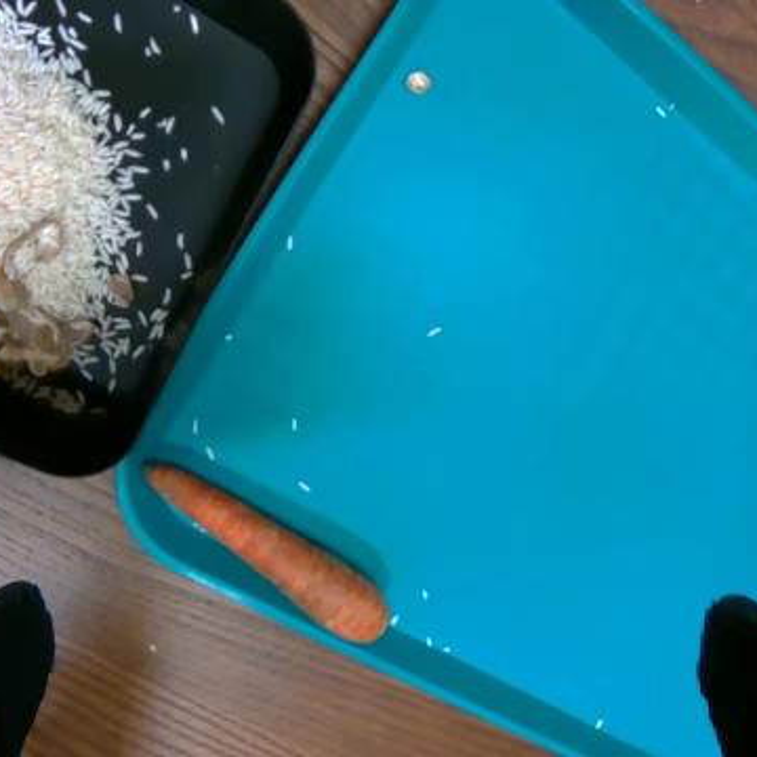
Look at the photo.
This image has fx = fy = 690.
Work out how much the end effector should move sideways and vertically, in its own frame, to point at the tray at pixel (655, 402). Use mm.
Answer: Right 134 millimeters, then down 83 millimeters.
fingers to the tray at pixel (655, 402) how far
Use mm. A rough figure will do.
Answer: About 271 millimeters.
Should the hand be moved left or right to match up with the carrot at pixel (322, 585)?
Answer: Left.
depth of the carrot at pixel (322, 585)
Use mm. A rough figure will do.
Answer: About 294 millimeters.
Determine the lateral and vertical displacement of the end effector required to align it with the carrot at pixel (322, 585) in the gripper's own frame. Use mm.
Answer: Left 23 millimeters, then down 136 millimeters.
